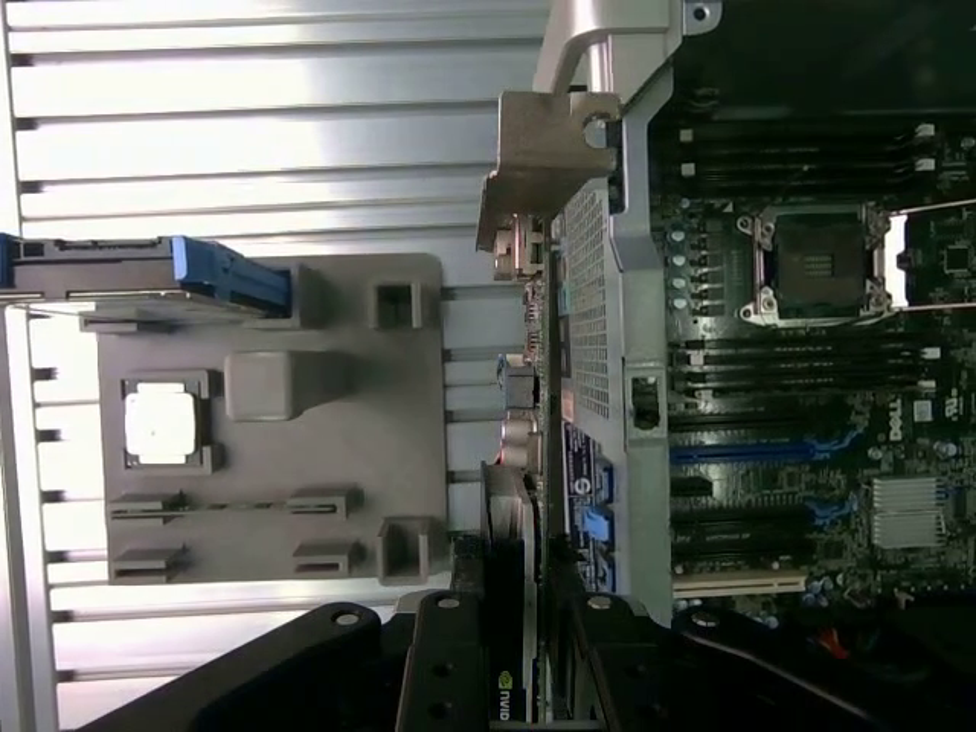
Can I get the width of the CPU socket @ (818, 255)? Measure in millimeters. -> 81 mm
